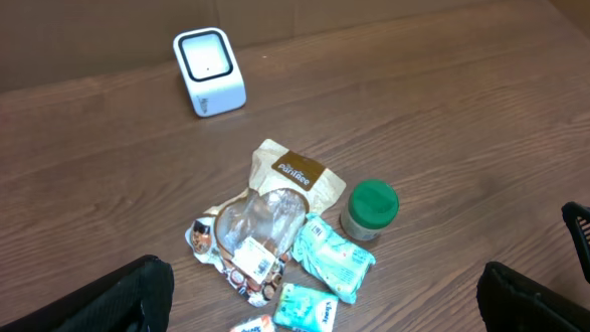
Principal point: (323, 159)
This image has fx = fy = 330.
**What is the position of the green-lidded jar relative to the gripper's fingertip point, as x, y, z in inches with camera axes x forward, y left, z up?**
[13.3, -2.5, -1.4]

**Can you work out the 3D position of the teal packet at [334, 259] relative to the camera? Please use x forward, y left, z up and give the numbers in inches.**
[17.9, -0.6, -5.4]

